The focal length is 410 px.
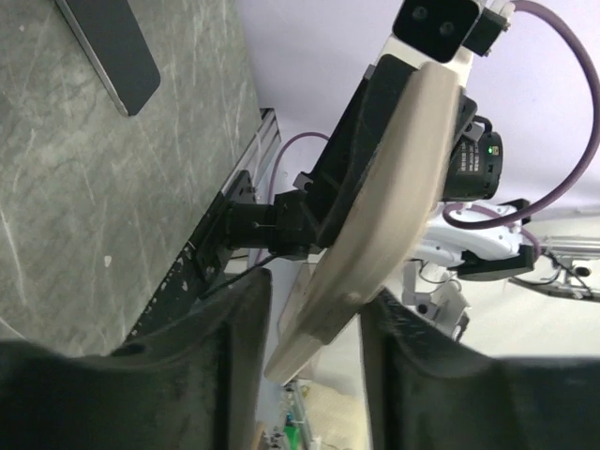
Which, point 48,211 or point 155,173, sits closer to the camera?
point 48,211

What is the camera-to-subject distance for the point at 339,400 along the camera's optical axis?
1741 mm

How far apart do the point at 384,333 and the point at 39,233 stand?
0.968 ft

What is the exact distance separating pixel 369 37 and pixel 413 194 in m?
0.638

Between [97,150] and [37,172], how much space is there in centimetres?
6.2

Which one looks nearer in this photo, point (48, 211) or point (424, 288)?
point (48, 211)

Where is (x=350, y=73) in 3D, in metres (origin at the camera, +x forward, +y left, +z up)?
(0.695, -0.088, 0.261)

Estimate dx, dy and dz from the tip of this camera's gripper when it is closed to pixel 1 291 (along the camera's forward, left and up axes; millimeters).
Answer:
(123, 197, -24)

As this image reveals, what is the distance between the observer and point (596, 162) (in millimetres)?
727

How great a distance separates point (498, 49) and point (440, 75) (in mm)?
636

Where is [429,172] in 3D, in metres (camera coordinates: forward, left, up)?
(0.092, -0.030, 0.012)

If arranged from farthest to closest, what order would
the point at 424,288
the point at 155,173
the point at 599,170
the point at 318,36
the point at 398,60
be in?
the point at 424,288
the point at 599,170
the point at 318,36
the point at 155,173
the point at 398,60

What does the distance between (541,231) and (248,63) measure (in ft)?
2.308

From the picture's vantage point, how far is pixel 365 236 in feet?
0.323

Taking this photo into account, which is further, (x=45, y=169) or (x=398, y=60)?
(x=45, y=169)

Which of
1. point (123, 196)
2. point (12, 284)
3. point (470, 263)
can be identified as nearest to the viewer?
point (12, 284)

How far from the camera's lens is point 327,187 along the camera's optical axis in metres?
0.234

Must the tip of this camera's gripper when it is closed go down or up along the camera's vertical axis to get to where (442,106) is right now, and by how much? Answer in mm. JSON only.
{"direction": "up", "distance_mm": 48}

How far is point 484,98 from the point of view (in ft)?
2.234

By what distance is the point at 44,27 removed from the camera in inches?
11.85

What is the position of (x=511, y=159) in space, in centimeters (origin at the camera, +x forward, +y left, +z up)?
(75.3, -41.0, 12.6)

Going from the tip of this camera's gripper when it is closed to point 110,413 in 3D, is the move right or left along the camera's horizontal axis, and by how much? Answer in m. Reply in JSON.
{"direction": "left", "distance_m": 0.025}

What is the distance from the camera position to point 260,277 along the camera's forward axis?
0.130m

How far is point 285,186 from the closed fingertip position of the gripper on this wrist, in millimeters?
726

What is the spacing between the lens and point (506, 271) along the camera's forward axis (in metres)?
0.495

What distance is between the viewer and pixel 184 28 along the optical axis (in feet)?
1.559

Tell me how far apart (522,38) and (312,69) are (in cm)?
34.0
